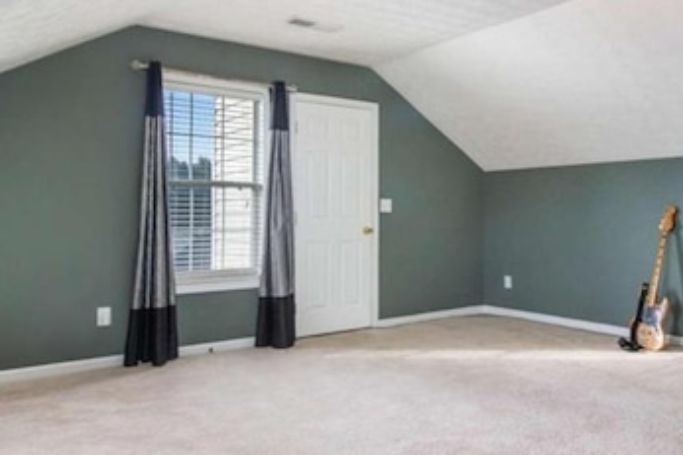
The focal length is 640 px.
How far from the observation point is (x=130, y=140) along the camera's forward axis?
471 cm

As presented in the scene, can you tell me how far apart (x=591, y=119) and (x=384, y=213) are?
2.03 m

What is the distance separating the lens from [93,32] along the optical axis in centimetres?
417

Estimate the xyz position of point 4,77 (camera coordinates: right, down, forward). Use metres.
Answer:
(-2.05, -0.93, 4.29)

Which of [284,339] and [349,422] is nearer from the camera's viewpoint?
[349,422]

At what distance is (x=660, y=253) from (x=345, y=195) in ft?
8.82

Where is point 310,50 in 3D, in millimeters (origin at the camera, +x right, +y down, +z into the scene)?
(-233, -1436, 5266)

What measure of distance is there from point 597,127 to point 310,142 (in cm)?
241

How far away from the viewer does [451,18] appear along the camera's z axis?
4.34m

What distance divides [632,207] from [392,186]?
2.17 meters

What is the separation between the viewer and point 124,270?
4.68 metres

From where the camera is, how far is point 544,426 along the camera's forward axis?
122 inches

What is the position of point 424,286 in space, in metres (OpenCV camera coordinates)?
(0.83, 0.58, 6.24)

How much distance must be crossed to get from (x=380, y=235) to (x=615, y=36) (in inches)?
108

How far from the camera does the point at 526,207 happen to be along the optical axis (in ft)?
20.4

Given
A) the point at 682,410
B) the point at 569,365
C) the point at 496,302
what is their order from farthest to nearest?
the point at 496,302, the point at 569,365, the point at 682,410

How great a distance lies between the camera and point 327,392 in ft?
12.5

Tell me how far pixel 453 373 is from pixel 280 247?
172 cm

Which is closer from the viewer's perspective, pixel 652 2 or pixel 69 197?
pixel 652 2

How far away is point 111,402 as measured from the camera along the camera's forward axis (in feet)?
12.3

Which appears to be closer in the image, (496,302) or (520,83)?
(520,83)

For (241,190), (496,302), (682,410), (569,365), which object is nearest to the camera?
(682,410)

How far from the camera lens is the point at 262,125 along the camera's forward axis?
5250mm
